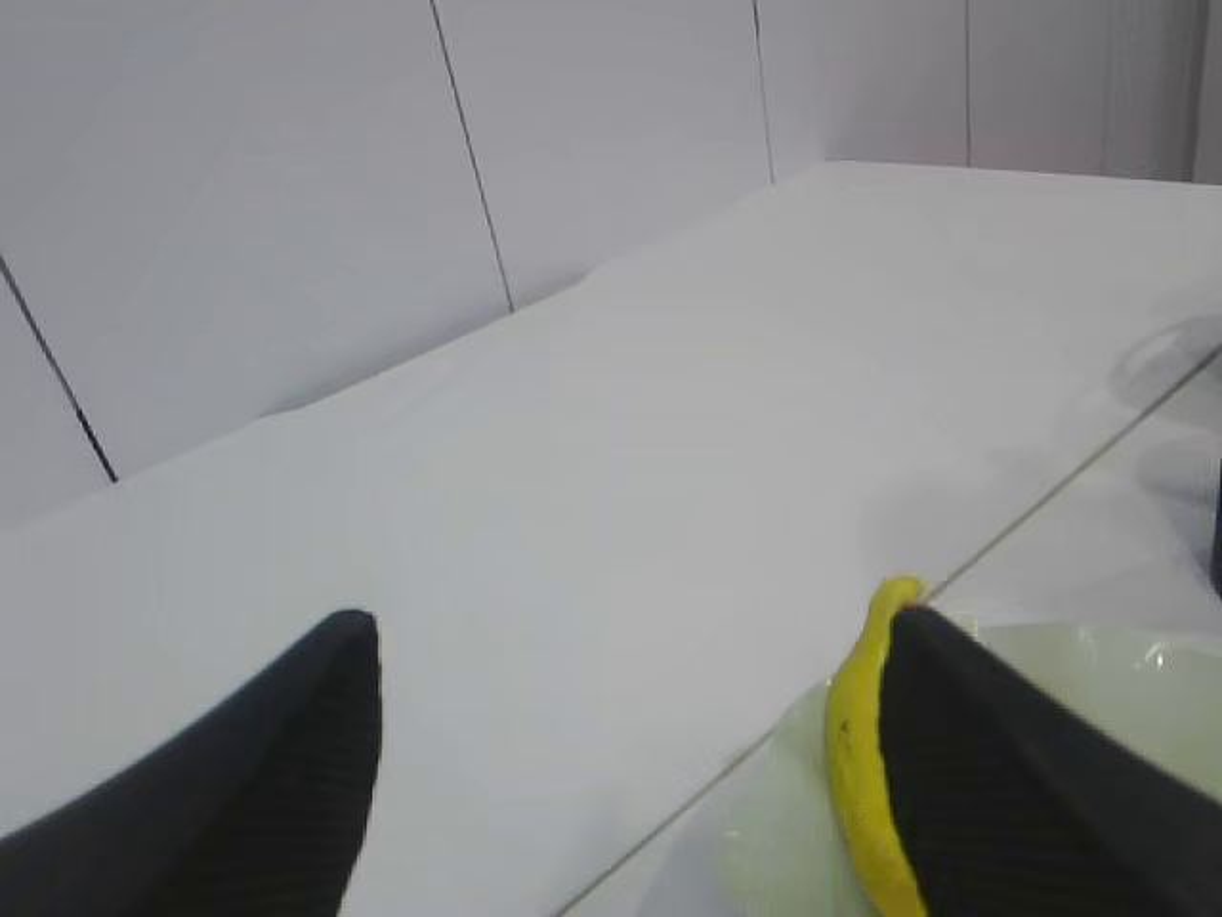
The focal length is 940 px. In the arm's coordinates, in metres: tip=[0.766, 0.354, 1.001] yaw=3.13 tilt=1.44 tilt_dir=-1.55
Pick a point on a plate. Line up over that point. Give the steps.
Plate: at (1148, 686)
Going straight down, the gripper lands: below the image
Gap right in the image ≈ 0.168 m
Gap up in the image ≈ 0.188 m
Image right, in the arm's axes = (cos(yaw), sin(yaw)) = (cos(3.13), sin(3.13)) = (-1.000, 0.012)
Image up, in the arm's axes = (-sin(yaw), cos(yaw)) = (-0.012, -1.000)
Move = gap right * image right + gap up * image up = 0.168 * (-1.000, 0.012) + 0.188 * (-0.012, -1.000) = (-0.170, -0.186) m
New position = tip + move = (0.766, 0.354) + (-0.170, -0.186) = (0.596, 0.168) m
Distance to move = sqrt((-0.170)^2 + (-0.186)^2) = 0.252 m
Lined up already (within 0.02 m)? 0.252 >= 0.02, so no
